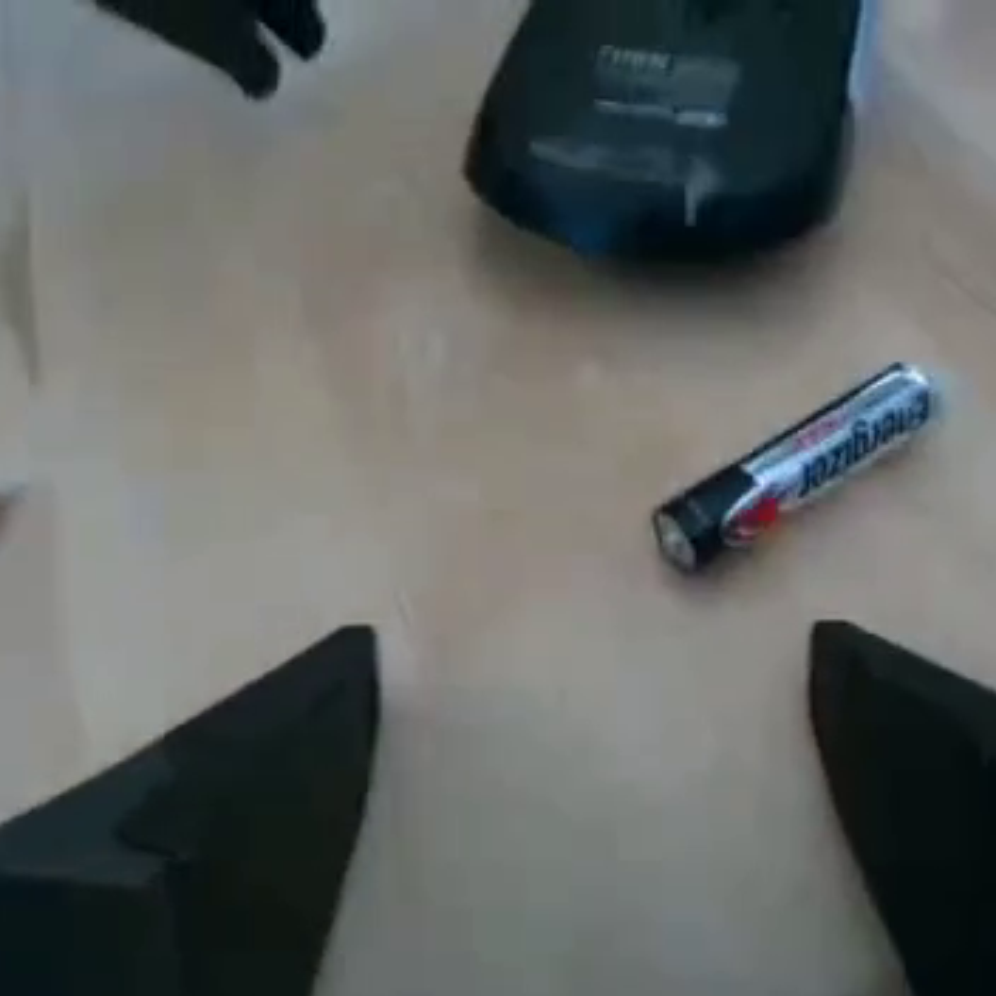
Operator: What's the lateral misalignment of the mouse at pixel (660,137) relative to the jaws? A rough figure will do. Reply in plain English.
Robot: The arm's lateral step to align the jaws with the mouse at pixel (660,137) is 10 millimeters to the right.
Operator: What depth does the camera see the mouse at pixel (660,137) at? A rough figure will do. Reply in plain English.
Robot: The image puts the mouse at pixel (660,137) at a depth of 137 millimeters.
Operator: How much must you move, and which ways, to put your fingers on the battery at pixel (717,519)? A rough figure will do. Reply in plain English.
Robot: Using the gripper's own axes, the move from the fingertips to the battery is 14 millimeters to the right, 14 millimeters up and 13 millimeters forward.
